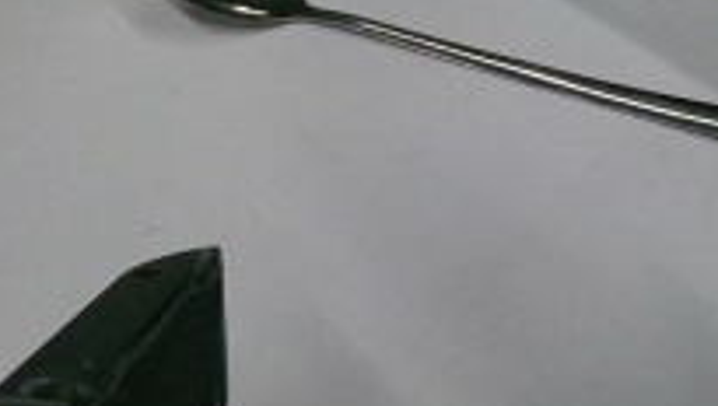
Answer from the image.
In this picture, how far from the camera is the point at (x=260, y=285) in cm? Around 15.4 centimetres
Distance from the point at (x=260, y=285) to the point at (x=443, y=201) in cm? Around 4.2 centimetres
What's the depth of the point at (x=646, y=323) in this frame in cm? Around 13.9 centimetres
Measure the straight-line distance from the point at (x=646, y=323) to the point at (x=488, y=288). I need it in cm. Around 3.1 centimetres
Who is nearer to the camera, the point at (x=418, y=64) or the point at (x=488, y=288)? The point at (x=488, y=288)
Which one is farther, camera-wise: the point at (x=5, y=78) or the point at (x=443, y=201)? The point at (x=5, y=78)
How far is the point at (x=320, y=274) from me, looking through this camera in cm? Around 15.4 centimetres
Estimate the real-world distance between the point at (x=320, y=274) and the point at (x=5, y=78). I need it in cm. Around 10.7 centimetres
